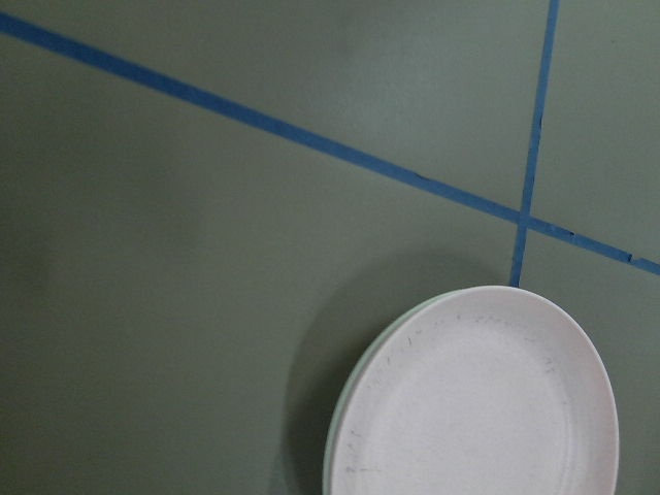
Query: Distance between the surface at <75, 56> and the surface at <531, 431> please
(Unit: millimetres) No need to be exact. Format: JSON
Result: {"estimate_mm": 379}
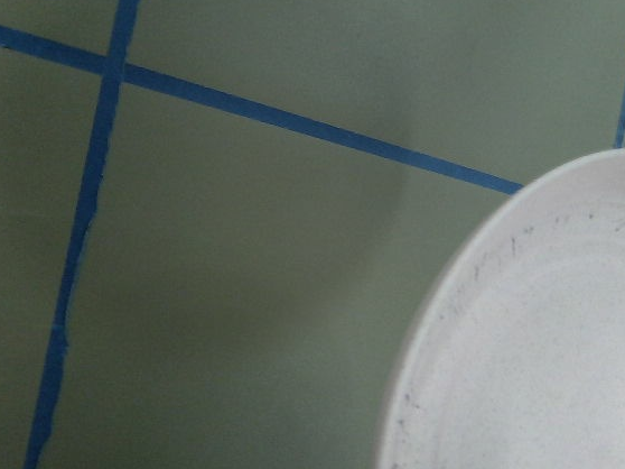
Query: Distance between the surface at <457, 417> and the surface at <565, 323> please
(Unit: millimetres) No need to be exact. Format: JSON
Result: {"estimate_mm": 58}
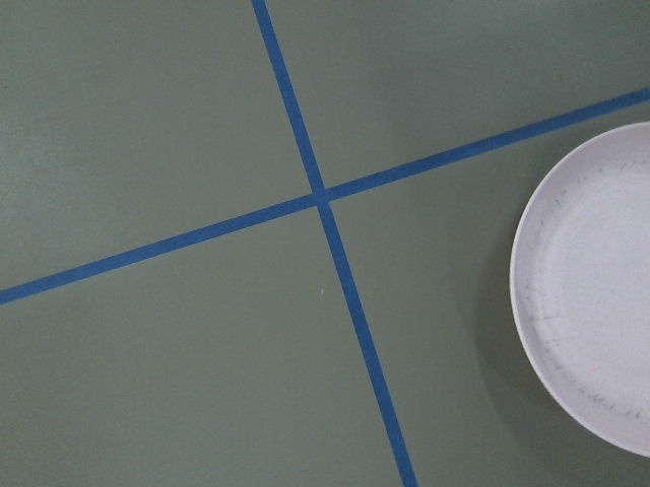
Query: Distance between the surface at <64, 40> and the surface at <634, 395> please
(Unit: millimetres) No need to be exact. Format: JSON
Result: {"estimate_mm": 497}
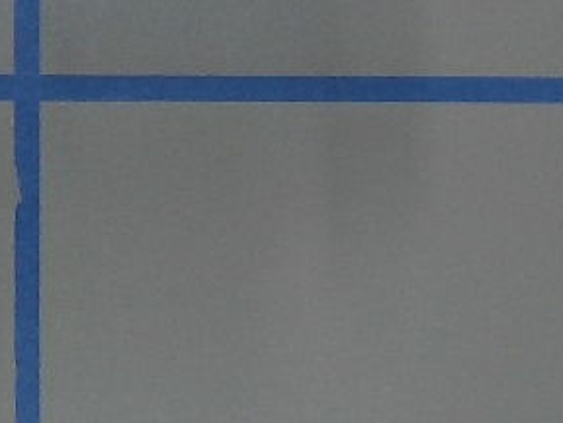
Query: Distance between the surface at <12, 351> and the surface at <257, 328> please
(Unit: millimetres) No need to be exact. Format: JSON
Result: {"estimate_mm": 96}
